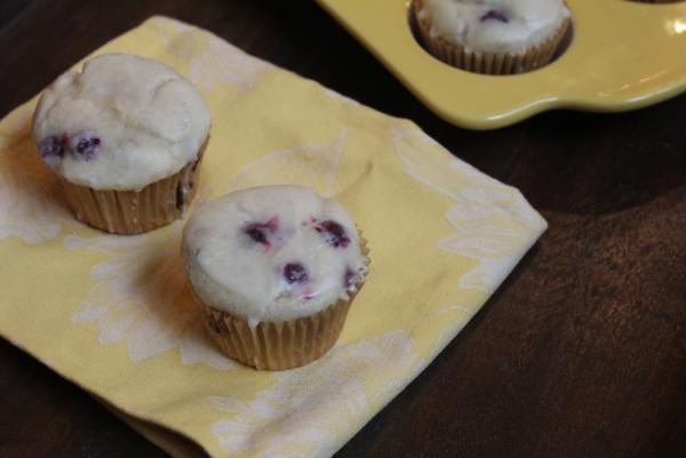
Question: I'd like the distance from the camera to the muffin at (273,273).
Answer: 0.552 meters

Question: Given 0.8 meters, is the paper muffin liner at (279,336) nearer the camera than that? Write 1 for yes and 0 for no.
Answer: 1

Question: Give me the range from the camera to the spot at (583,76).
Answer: 0.669 meters

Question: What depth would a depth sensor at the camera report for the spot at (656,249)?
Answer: 0.629 meters

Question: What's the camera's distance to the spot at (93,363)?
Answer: 0.567 meters

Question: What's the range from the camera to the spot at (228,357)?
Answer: 0.578 meters

